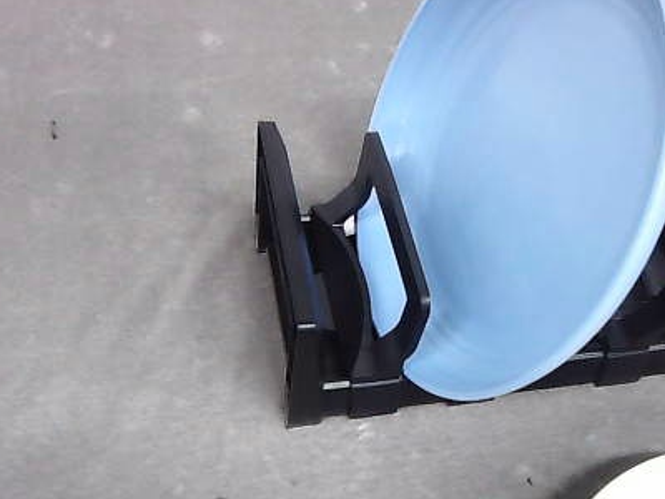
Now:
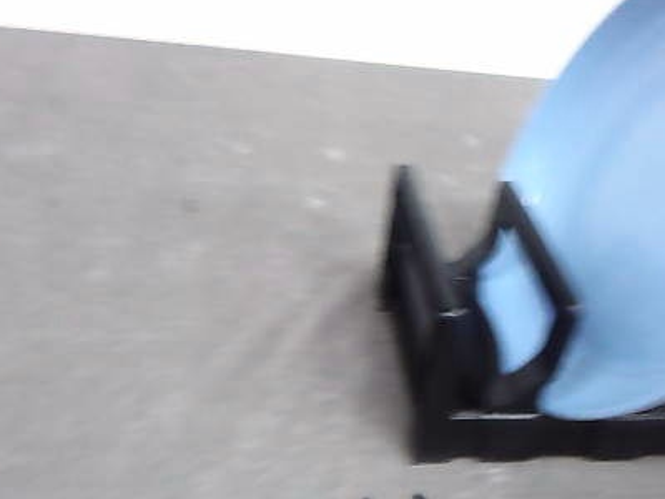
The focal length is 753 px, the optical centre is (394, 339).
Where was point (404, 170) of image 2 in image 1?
[265, 126]
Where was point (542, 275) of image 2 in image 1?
[398, 255]
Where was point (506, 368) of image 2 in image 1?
[374, 327]
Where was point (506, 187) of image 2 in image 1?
[369, 139]
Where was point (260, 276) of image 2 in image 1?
[134, 221]
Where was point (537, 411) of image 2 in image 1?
[400, 377]
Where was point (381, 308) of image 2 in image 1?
[259, 250]
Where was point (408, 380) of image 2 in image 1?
[283, 339]
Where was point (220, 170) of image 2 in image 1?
[82, 75]
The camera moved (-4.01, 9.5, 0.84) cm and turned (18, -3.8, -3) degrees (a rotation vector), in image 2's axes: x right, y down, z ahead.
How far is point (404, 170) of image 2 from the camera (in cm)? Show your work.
In image 1: (265, 126)
Lens distortion: small
Corrected for the turn = (265, 126) rotated by (-18, 3.8, 3) degrees = (325, 364)
Disparity in y = 364 - 170 = 194 px
Pixels from centre = 364 - 339 = 25 px
Depth = (focal length * move down - pixels from centre * move ahead) / disparity = (753 * 9.5 - 25 * 0.84) / 194 = (7153.5 - 21) / 194 = 7132.5 / 194 = 36.8 cm
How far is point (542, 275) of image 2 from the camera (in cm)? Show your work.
In image 1: (398, 255)
Lens distortion: small
Corrected for the turn = (398, 255) rotated by (-18, 3.8, 3) degrees = (447, 496)
Disparity in y = 496 - 275 = 221 px
Pixels from centre = 496 - 339 = 157 px
Depth = (focal length * move down - pixels from centre * move ahead) / disparity = (753 * 9.5 - 157 * 0.84) / 221 = (7153.5 - 131.88) / 221 = 7021.62 / 221 = 31.8 cm
